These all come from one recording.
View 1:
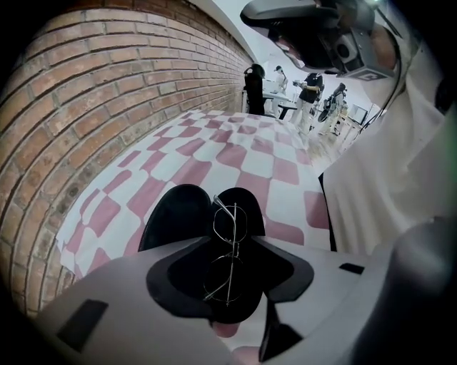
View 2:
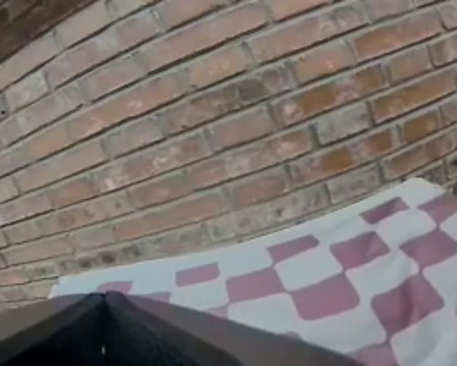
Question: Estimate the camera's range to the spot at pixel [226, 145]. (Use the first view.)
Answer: 29.5 cm

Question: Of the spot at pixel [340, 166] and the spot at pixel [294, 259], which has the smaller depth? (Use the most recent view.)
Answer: the spot at pixel [294, 259]

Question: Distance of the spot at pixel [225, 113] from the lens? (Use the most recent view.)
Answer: 48.2 cm

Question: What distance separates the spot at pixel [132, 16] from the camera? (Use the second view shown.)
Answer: 40.1 cm

